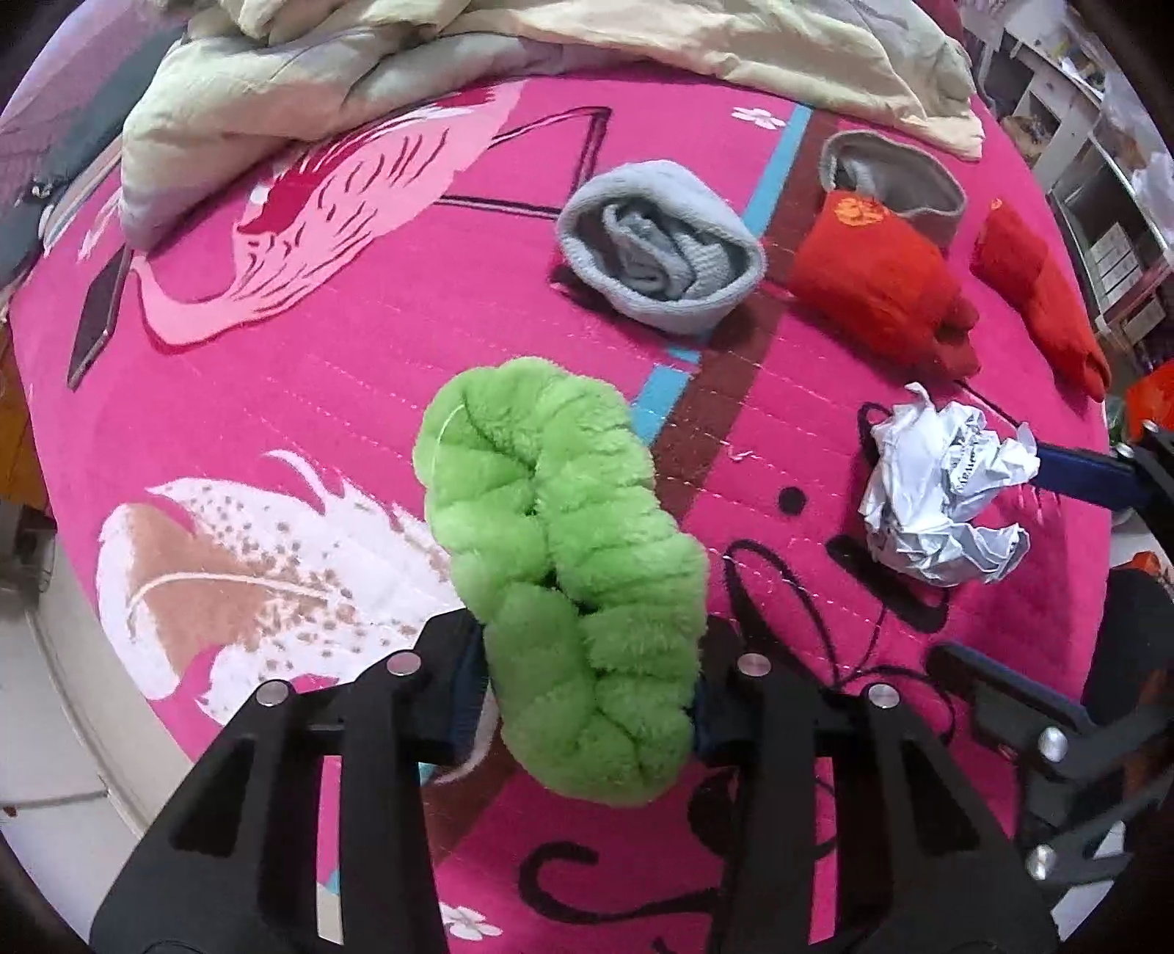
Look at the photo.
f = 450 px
Question: Could you check which is nearer to the camera, the red sock at column 882, row 282 or the pink bedspread at column 238, row 498?
Answer: red sock

Question: Tell me how far it is between the pink bedspread at column 238, row 498 and the red sock at column 882, row 282. (Unit: inches) No need to be exact. Leave out the unit.
Answer: 10

Question: Camera distance of the fluffy green sock at column 585, row 584? (Unit: inches) No need to be exact. Leave out the unit.
Answer: 3

Question: For a 2.7 inches opening, is the fluffy green sock at column 585, row 584 narrow enough?
Answer: yes

